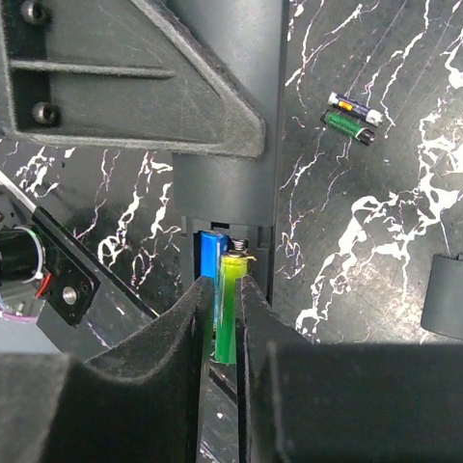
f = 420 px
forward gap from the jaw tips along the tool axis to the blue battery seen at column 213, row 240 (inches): 0.6
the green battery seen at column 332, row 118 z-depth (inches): 12.5
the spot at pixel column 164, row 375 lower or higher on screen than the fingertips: lower
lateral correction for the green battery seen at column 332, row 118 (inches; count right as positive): +3.0
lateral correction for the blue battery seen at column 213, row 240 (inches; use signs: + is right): -0.1
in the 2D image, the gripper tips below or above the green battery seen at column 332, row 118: below
